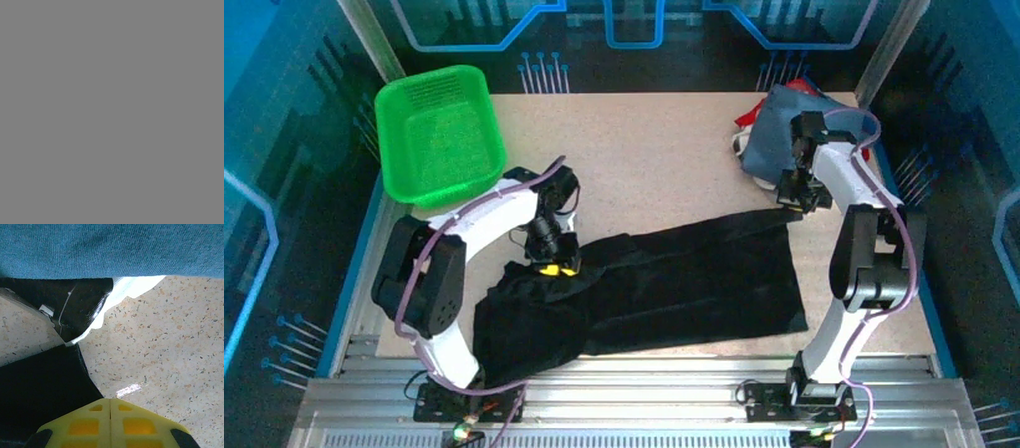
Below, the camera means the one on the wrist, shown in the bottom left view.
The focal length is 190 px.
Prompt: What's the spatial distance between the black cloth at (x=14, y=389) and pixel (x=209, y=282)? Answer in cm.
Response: They're about 18.4 cm apart.

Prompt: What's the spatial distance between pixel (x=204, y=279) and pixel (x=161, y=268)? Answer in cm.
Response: They're about 10.9 cm apart.

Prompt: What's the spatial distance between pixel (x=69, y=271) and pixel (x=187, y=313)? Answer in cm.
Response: They're about 12.3 cm apart.

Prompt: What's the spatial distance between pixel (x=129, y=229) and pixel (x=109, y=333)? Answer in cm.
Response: They're about 10.2 cm apart.

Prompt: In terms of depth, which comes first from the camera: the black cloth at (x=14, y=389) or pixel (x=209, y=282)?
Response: Pretty sure it's the black cloth at (x=14, y=389).

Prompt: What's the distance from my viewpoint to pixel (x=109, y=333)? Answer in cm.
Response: Looks like 16.4 cm.

